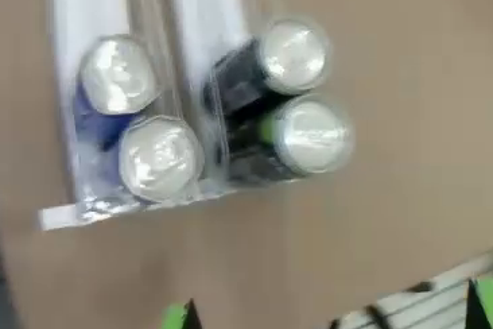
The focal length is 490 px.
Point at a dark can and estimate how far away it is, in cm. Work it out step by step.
Position in the image: (302, 140)
Endpoints: (281, 106), (296, 177)
Size in the image = √((296 − 281)² + (177 − 106)²) = 73 px
Physical size ≈ 4.8 cm
Distance = focal length × physical size / size in the image = 490 × 4.8 / 73 = 32.2 cm
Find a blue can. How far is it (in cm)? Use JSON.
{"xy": [116, 81], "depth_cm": 27.0}
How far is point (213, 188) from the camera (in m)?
0.433
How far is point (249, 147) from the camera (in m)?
0.359
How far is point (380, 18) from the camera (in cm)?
57.4
